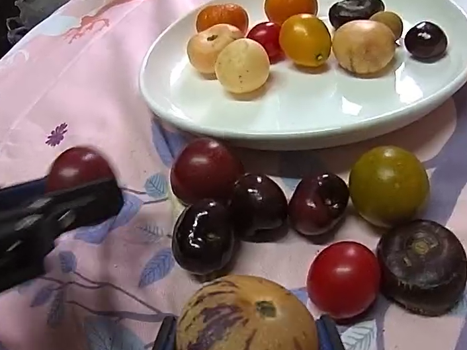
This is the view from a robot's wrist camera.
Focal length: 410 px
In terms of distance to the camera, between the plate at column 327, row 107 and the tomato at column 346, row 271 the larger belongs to the plate.
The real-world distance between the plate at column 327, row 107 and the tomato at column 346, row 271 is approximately 14 cm.
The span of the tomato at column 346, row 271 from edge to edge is 3 cm.
